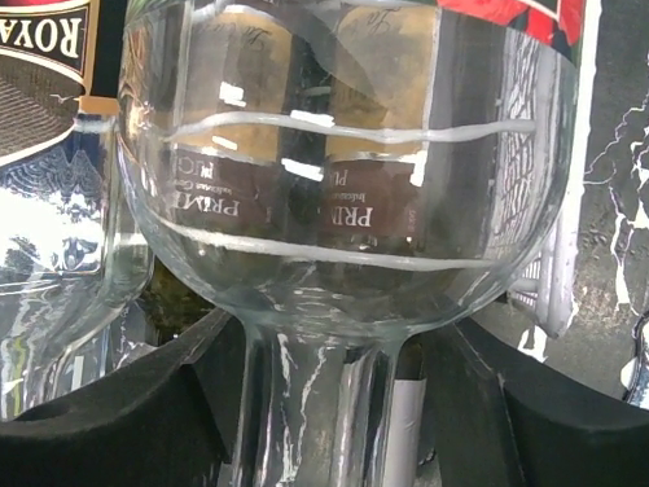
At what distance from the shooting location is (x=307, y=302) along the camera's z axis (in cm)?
9.8

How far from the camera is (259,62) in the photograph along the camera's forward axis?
0.295 feet

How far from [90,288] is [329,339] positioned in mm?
65

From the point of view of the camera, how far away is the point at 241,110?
91 millimetres

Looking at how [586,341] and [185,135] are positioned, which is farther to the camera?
[586,341]

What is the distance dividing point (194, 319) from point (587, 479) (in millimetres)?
201

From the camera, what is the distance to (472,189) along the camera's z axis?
0.094 meters

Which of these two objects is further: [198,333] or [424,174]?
[198,333]

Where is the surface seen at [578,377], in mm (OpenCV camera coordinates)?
(114, 60, 247)

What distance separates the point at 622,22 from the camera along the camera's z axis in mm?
252

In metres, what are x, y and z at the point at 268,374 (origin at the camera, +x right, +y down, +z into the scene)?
(-0.011, 0.027, 0.116)

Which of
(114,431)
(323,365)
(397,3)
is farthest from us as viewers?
(323,365)

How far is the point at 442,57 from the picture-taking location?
8.9 cm

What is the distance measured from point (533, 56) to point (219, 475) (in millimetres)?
97

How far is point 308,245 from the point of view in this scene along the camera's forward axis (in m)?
0.092

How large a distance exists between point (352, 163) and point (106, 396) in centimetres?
5.1

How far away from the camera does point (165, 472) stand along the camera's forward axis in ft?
0.252

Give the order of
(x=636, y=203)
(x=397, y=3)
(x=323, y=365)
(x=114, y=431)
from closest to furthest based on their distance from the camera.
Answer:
(x=114, y=431) < (x=397, y=3) < (x=323, y=365) < (x=636, y=203)

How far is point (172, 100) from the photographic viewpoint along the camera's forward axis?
0.096 m

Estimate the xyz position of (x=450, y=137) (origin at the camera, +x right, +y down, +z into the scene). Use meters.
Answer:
(0.021, -0.017, 0.091)

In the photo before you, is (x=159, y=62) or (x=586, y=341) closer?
(x=159, y=62)

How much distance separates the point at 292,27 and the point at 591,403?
0.233ft

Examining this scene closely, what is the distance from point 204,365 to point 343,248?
0.106 feet
